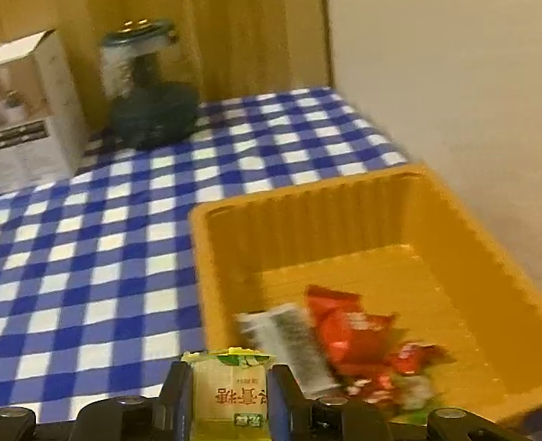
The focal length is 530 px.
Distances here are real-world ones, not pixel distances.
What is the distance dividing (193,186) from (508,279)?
38.8 centimetres

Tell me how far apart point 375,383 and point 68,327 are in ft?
0.872

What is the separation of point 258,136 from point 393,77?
0.199 meters

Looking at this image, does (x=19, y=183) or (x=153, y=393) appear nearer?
(x=153, y=393)

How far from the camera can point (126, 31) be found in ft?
2.127

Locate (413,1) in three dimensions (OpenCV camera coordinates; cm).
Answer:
(15.0, -22.8, 51.4)

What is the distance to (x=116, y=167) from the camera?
0.687m

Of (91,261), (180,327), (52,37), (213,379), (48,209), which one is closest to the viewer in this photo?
(213,379)

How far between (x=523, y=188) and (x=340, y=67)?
0.468 meters

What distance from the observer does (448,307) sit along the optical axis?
404mm

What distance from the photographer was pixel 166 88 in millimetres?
686

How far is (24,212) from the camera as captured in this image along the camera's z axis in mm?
623

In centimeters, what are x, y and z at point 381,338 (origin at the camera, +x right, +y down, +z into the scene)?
(7.8, 8.2, 36.9)

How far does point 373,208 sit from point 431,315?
0.370 feet

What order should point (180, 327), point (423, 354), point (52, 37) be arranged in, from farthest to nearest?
point (52, 37) > point (180, 327) > point (423, 354)

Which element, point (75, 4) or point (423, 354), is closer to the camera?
point (423, 354)

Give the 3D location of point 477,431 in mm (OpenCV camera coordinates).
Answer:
(36, 36, 83)

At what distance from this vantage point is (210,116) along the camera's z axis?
791 mm

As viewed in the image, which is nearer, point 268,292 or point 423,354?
point 423,354

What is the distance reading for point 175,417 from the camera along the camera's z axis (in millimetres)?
95

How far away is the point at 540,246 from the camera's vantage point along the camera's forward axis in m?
0.389

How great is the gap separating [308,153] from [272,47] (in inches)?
9.47

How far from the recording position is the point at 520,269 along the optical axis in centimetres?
33.6
